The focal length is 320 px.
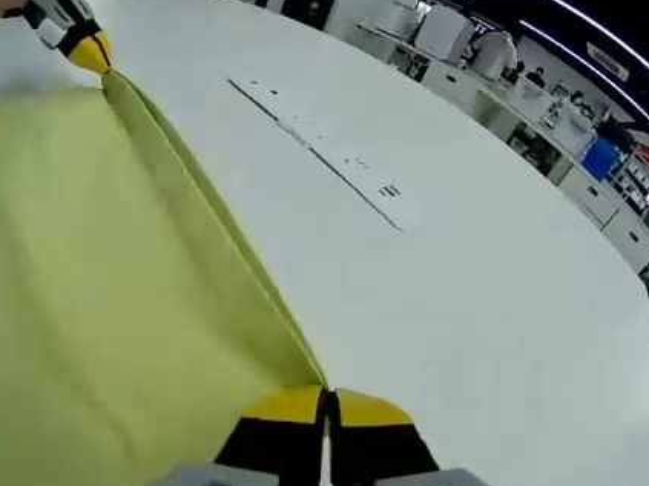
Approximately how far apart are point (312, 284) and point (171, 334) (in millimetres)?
86

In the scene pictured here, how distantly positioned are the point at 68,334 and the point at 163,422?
0.06 m

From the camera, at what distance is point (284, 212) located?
0.709 ft

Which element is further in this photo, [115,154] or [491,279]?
[491,279]

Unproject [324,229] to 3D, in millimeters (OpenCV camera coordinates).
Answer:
(0, -9, 218)

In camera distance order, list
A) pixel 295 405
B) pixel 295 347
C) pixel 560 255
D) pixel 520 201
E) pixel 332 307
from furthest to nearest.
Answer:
pixel 520 201 → pixel 560 255 → pixel 332 307 → pixel 295 347 → pixel 295 405

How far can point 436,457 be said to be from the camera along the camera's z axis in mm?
127

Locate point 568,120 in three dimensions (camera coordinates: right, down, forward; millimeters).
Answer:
(1520, -752, 1484)

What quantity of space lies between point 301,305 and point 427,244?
12.7cm

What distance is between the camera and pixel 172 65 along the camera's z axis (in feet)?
1.13

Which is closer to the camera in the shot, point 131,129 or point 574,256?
point 131,129

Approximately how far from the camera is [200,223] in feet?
0.51

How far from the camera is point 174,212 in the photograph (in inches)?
6.32

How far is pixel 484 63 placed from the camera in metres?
3.04

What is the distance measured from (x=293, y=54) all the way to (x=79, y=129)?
47.4cm

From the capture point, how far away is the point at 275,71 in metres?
0.43

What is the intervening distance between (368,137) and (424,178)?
0.268 ft

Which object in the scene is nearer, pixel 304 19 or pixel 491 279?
pixel 491 279

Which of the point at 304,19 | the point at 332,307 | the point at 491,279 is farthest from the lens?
the point at 304,19

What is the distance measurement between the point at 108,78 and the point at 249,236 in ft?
0.73

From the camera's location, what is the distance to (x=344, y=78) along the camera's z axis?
1.723 feet

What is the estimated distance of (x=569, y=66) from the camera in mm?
3920

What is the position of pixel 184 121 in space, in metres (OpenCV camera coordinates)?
(-0.124, -0.107, 0.254)
